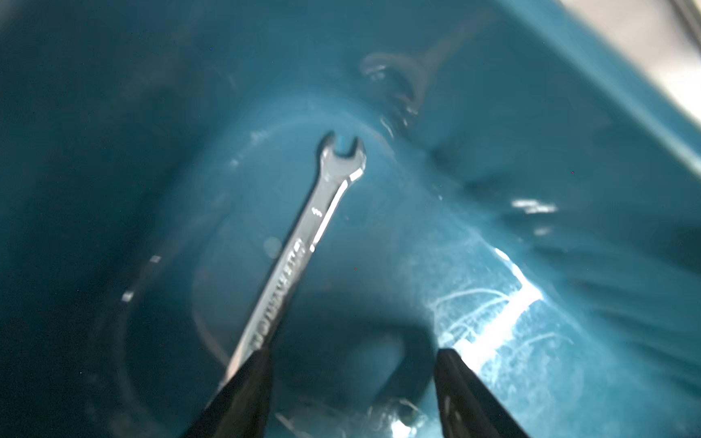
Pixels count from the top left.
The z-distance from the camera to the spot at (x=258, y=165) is 3.6 inches.
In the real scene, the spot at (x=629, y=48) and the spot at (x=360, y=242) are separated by 4.9 inches, point to point.
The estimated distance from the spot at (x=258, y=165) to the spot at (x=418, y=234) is 2.3 inches.
